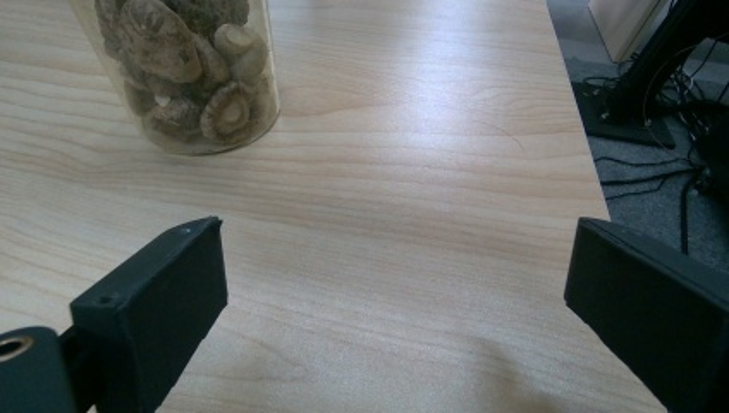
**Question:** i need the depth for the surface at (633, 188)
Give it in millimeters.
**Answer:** 1110

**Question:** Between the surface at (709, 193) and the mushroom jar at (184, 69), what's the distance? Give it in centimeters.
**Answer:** 145.7

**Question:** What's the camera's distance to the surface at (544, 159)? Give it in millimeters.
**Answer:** 168

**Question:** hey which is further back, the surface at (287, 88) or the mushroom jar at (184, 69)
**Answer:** surface at (287, 88)

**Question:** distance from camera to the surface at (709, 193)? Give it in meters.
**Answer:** 1.098

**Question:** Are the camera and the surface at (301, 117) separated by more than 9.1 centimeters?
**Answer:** yep

